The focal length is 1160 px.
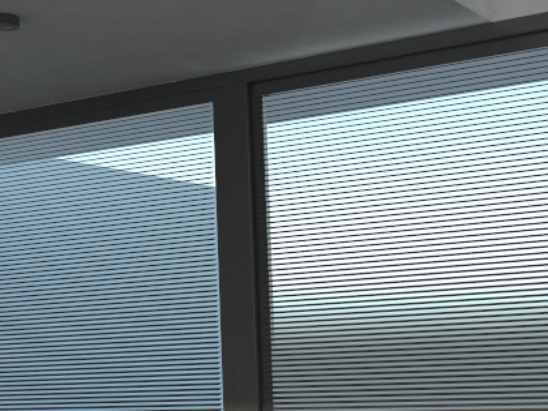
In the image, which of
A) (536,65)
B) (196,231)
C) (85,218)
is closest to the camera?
(536,65)

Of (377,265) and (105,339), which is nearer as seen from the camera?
(377,265)

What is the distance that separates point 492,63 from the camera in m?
3.64

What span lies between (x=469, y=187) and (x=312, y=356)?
2.65ft

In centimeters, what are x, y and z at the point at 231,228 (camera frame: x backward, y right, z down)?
(-416, -15, 8)

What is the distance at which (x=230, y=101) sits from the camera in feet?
13.8

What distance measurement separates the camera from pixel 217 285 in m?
4.17

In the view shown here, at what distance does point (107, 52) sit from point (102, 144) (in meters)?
0.65

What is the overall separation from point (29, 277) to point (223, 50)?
1.35 meters

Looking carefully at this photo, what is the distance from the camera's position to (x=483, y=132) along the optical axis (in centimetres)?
366

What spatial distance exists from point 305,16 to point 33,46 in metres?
0.91

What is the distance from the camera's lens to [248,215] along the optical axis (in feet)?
13.5

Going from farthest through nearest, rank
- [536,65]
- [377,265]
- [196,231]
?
[196,231]
[377,265]
[536,65]

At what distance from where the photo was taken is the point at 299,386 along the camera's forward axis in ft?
12.9

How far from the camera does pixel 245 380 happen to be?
406cm

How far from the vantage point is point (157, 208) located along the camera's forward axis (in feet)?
14.4

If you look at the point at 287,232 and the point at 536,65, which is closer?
the point at 536,65

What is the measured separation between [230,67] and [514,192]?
1.16 meters

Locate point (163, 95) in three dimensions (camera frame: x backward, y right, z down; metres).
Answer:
(-4.39, -0.40, -0.40)

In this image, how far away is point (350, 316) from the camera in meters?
3.88

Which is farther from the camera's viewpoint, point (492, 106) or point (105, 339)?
point (105, 339)

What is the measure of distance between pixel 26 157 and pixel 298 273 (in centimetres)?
138

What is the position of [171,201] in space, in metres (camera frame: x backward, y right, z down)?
(-4.34, -0.37, -0.01)
